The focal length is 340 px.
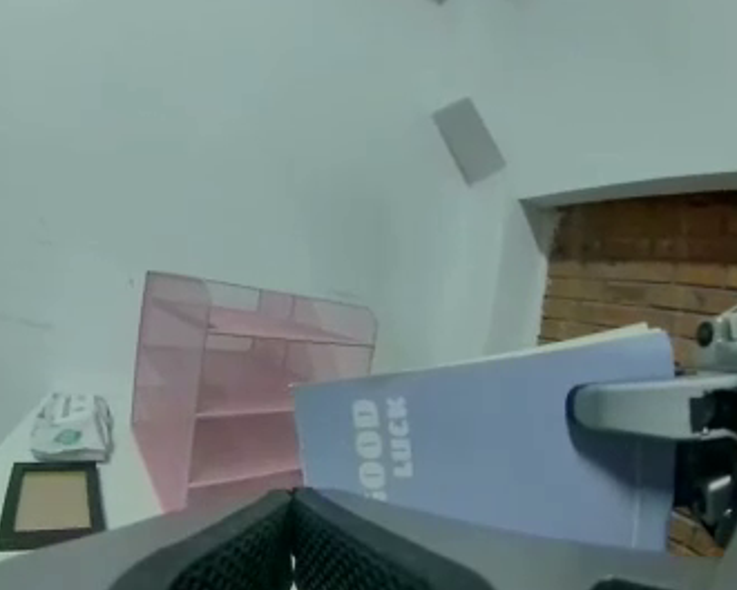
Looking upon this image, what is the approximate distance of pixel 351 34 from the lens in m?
0.809

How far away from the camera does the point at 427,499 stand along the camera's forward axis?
19.9 centimetres

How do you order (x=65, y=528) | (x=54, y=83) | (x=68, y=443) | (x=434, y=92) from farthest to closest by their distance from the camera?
(x=434, y=92) > (x=54, y=83) > (x=68, y=443) > (x=65, y=528)

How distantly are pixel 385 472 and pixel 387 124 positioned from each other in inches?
34.46

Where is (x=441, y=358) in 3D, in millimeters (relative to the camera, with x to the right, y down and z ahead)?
(211, 179, 967)

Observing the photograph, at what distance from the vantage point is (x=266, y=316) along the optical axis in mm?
642

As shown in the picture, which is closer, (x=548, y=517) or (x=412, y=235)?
(x=548, y=517)

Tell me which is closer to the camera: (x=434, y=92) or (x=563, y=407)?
(x=563, y=407)

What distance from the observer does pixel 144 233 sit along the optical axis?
0.571 metres

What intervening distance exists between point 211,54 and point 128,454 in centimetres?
82.2

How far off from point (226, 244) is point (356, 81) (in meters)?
0.546

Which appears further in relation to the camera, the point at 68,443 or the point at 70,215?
the point at 70,215

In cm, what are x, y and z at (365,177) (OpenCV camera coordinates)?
(-0.3, -29.3, 83.8)

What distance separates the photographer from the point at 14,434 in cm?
29.9

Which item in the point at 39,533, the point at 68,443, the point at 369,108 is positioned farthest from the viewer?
the point at 369,108

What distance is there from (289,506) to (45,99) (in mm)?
845

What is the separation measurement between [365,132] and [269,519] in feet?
2.933

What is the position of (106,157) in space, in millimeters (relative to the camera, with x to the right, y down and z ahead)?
(-499, -292, 522)

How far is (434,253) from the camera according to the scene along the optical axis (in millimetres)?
961

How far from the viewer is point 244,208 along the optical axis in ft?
2.234

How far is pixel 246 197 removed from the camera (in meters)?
0.683

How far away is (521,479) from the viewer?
7.38 inches

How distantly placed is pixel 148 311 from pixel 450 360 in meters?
0.769
